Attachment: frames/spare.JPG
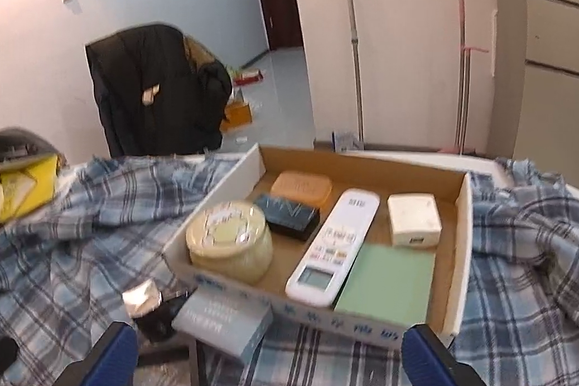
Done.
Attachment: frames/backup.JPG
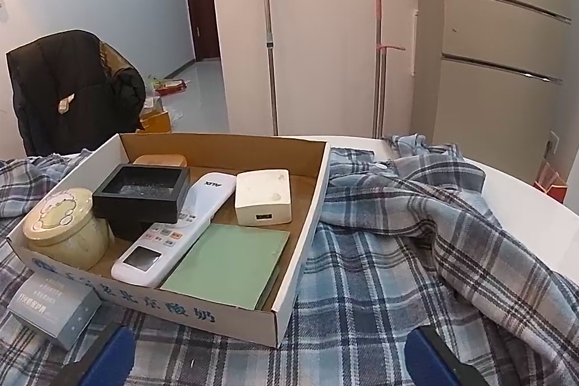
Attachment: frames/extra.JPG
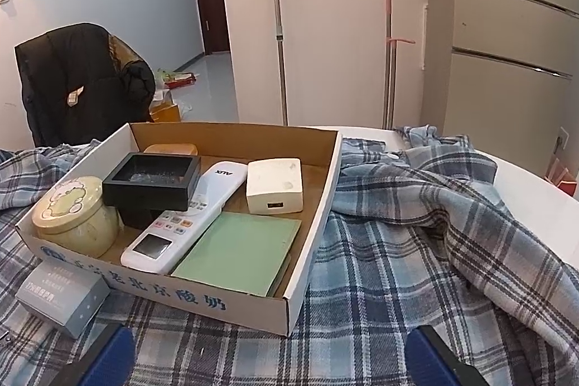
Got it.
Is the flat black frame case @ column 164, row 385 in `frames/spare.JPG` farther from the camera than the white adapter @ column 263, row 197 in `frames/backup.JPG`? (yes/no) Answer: No.
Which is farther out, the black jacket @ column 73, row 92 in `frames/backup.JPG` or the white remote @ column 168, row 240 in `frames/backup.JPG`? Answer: The black jacket.
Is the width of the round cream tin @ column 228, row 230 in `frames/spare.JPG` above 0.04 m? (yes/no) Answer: Yes.
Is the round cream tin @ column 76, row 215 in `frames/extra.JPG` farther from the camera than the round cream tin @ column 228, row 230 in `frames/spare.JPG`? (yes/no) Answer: No.
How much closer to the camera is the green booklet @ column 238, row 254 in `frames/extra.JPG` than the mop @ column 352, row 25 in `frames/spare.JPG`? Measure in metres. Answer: 1.09 m.
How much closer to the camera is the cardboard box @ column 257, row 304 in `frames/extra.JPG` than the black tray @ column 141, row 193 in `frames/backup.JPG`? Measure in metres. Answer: 0.08 m.
